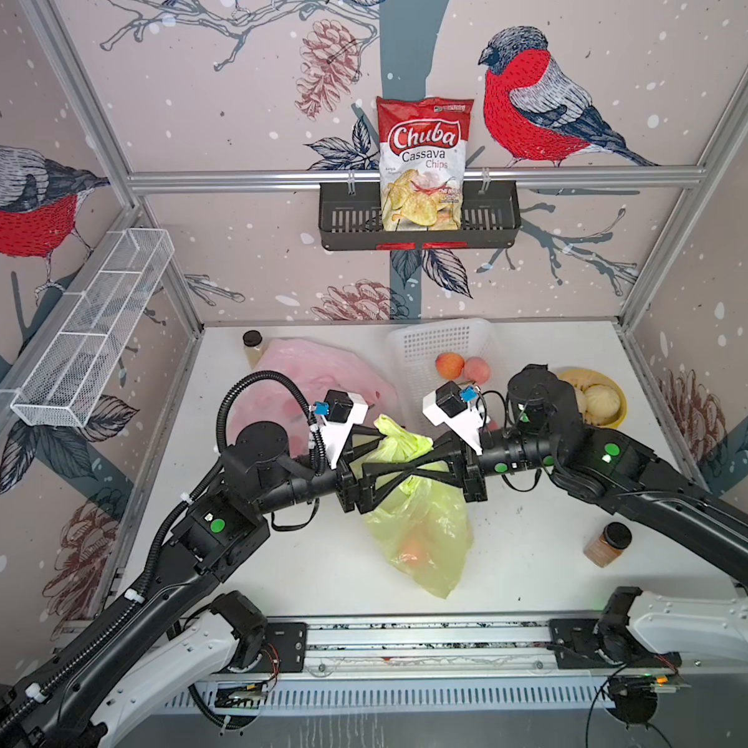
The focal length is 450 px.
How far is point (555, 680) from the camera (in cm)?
72.4
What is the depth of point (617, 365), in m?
1.164
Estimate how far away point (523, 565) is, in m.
0.836
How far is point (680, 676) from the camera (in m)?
0.710
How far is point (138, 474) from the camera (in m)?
1.007
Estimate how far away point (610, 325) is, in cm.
122.8
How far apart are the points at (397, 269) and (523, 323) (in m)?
0.371
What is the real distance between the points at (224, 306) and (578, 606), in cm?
107.0
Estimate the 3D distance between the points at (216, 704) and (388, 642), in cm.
28.1
